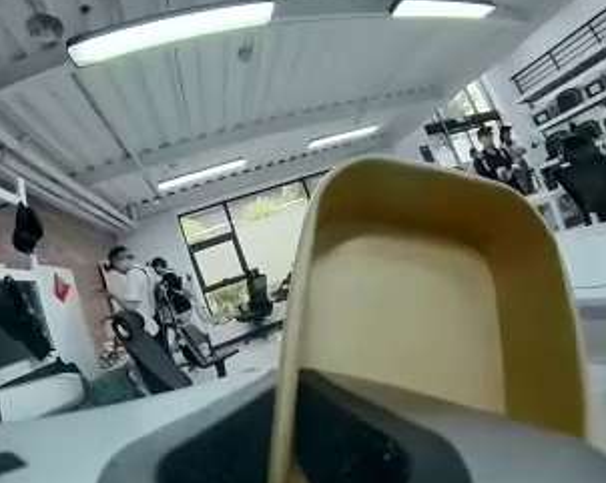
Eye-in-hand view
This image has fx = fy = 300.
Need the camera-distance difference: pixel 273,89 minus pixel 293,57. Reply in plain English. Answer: Looks like 0.46 m.
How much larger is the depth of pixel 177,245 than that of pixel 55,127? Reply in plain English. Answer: 2.84 m more distance.
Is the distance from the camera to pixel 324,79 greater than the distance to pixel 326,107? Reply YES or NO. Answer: NO
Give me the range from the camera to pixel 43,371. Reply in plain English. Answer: That's 1.13 m.
